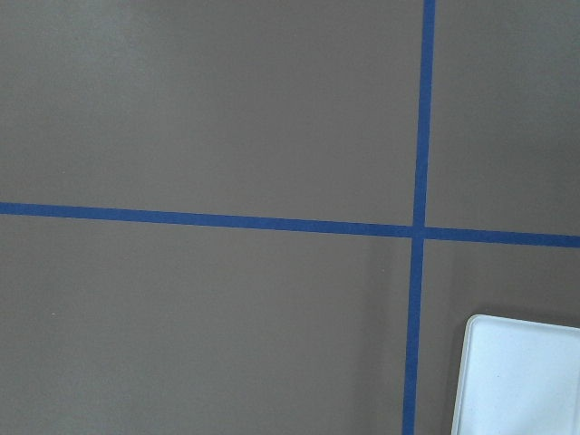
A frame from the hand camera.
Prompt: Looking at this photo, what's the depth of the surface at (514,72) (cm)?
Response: About 35.6 cm

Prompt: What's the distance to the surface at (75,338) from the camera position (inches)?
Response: About 14.3 in

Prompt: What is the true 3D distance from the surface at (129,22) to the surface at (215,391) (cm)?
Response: About 32.8 cm

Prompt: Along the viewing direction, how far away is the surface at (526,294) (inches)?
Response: About 13.8 in

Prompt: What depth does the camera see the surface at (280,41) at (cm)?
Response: About 36.4 cm

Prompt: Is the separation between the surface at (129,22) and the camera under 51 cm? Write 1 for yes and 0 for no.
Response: 1

